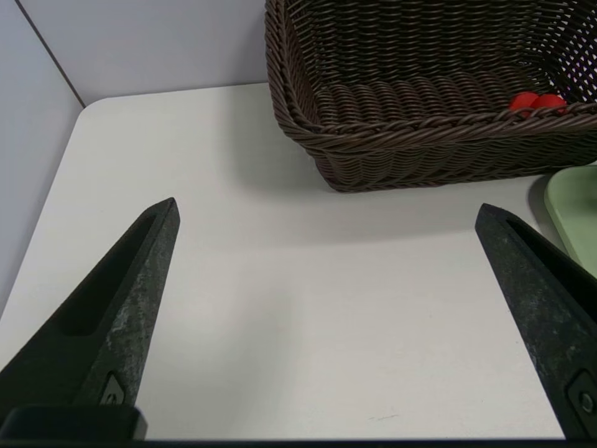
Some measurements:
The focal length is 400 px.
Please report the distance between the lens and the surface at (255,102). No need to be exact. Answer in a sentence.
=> Relative to the camera, the surface at (255,102) sits at a depth of 42 centimeters.
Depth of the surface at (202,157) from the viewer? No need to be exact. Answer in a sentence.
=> The range from the camera to the surface at (202,157) is 38 centimeters.
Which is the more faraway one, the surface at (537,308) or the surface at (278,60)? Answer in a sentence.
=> Out of the surface at (537,308) and the surface at (278,60), the one further from the camera is the surface at (278,60).
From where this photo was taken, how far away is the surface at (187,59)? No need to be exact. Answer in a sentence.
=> From the viewpoint of this photo, the surface at (187,59) is 41 centimeters away.
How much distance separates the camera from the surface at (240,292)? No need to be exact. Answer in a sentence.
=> From the viewpoint of this photo, the surface at (240,292) is 30 centimeters away.
